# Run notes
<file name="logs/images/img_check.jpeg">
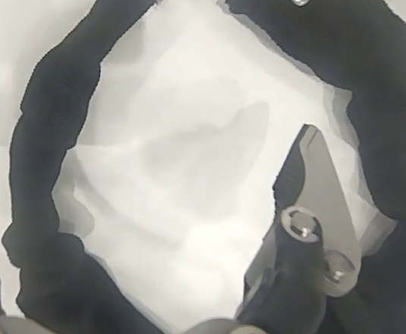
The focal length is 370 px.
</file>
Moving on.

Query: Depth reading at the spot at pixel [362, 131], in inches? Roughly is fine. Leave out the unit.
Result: 6
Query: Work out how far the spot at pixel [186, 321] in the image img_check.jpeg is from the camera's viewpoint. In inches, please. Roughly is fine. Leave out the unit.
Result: 8
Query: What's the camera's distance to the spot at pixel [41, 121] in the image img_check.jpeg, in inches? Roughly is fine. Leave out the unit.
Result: 5
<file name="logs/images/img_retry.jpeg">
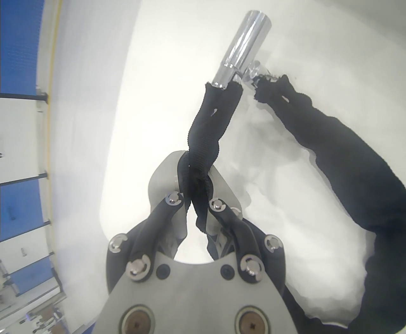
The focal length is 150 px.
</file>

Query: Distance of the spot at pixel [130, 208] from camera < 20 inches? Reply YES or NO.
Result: YES
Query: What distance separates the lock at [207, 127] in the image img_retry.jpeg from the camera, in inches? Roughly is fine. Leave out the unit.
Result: 4
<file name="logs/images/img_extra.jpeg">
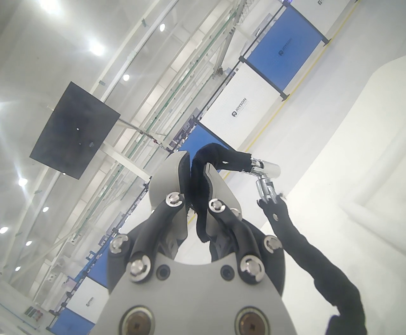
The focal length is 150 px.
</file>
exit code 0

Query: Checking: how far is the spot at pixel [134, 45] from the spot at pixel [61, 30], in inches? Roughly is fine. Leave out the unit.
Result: 66
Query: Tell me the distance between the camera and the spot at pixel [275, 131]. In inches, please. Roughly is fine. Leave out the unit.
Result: 96
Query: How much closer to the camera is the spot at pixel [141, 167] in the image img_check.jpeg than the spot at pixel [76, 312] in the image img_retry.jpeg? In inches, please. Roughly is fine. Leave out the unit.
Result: 117
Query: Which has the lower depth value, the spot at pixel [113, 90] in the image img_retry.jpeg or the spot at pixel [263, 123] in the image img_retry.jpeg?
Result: spot at pixel [263, 123] in the image img_retry.jpeg
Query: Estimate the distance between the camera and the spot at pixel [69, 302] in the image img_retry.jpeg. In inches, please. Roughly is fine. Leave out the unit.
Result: 132
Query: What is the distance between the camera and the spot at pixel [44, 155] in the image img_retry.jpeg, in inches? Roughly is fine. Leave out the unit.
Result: 91
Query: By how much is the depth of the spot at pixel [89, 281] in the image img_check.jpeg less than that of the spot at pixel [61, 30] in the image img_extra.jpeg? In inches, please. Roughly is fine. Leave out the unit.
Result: 113
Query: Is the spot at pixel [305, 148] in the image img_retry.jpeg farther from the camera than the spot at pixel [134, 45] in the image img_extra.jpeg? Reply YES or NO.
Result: NO
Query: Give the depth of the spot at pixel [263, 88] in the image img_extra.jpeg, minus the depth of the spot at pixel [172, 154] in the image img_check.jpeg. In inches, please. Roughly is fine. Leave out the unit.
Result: 108
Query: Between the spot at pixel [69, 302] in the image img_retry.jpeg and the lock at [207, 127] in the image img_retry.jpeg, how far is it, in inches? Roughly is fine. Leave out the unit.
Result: 222
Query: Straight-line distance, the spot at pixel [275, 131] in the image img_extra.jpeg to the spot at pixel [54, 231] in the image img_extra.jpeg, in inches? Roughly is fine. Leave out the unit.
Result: 277
